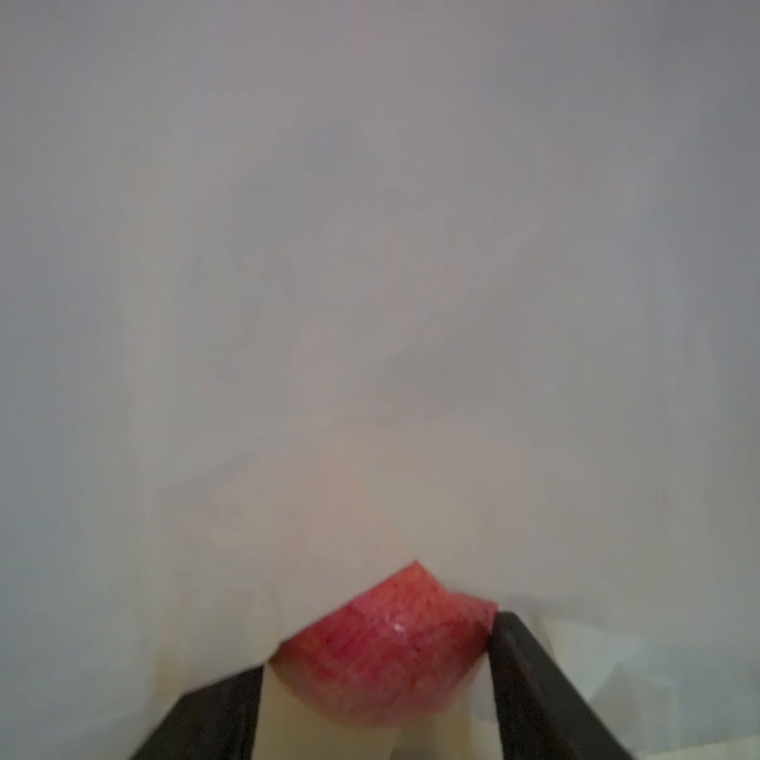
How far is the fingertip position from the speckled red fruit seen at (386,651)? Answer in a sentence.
The gap from the gripper tips to the speckled red fruit seen at (386,651) is around 1.0 cm.

